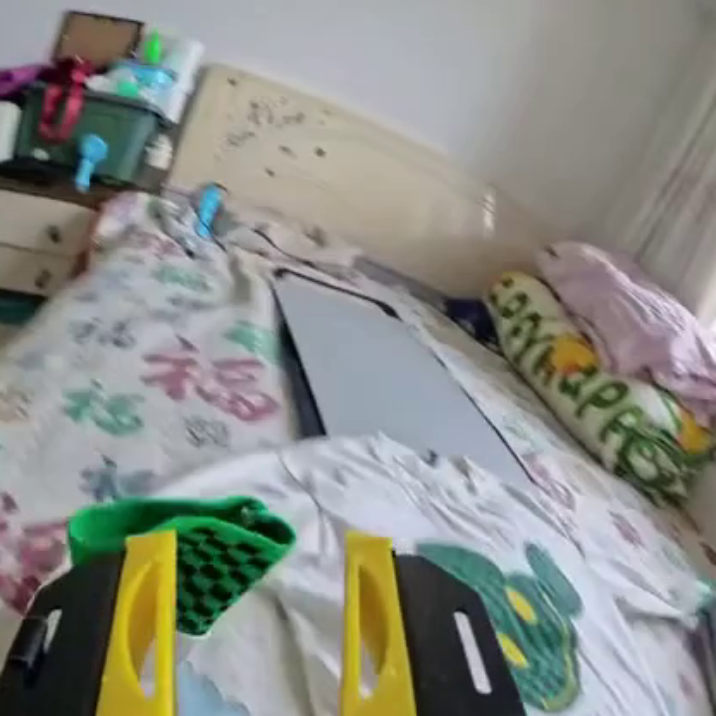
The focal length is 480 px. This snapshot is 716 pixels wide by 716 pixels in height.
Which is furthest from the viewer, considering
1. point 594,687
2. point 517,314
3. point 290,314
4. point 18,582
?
point 517,314

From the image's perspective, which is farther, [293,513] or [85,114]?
[85,114]

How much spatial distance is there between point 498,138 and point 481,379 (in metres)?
1.58

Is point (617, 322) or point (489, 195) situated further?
point (489, 195)

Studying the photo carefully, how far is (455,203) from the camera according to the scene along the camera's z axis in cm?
265.3

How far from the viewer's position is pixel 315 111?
232.3cm

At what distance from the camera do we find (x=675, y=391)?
1.74 m

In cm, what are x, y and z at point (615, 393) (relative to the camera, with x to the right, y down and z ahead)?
(94.3, 7.0, 169.6)

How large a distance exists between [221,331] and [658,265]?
7.792 ft

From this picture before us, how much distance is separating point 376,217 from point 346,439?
6.459ft

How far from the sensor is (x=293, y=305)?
1458 mm

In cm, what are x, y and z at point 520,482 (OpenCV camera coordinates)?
(36.6, 25.4, 103.4)

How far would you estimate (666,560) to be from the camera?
4.130ft

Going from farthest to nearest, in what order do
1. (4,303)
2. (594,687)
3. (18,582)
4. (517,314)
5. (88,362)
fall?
1. (517,314)
2. (4,303)
3. (88,362)
4. (594,687)
5. (18,582)

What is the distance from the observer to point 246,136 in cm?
227.5

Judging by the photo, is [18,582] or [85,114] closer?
[18,582]

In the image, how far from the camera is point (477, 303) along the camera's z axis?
2542 millimetres

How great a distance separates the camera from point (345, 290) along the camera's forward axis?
1921 millimetres

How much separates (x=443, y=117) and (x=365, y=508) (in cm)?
239.2

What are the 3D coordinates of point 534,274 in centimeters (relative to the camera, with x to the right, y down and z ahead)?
(91.4, -46.8, 253.9)

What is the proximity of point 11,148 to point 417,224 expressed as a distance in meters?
1.97

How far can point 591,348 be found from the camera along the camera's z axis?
191.0 cm

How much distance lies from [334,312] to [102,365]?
89.5 centimetres
